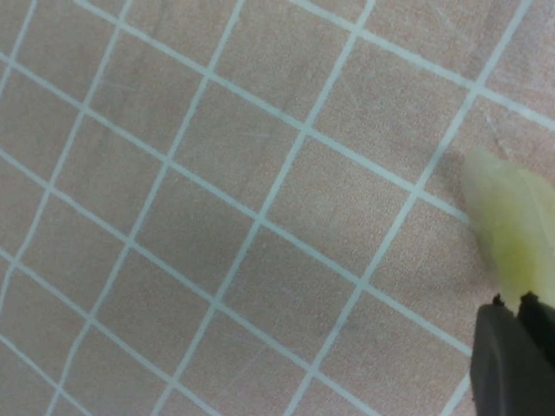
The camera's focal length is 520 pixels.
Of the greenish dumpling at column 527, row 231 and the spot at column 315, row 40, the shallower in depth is the greenish dumpling at column 527, row 231.
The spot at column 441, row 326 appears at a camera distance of 18.7cm.
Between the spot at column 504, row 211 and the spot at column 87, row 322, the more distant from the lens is the spot at column 87, row 322.
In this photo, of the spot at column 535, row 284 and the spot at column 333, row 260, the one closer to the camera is the spot at column 535, row 284.
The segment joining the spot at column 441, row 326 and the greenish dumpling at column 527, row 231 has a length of 4.9cm.
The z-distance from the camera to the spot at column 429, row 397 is 18.9cm.
